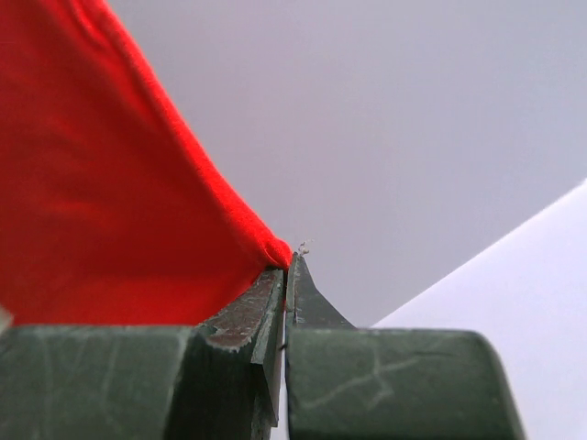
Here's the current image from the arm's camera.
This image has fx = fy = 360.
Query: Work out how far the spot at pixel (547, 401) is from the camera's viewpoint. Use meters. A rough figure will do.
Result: I'd say 0.40 meters.
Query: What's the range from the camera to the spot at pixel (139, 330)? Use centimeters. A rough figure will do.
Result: 3 centimeters or so.
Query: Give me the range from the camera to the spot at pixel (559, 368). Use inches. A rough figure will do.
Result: It's 17 inches away.
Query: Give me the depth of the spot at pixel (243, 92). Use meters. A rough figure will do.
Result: Looks like 0.72 meters.
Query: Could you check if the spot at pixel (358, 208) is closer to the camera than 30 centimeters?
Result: no
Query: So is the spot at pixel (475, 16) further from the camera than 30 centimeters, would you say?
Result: yes
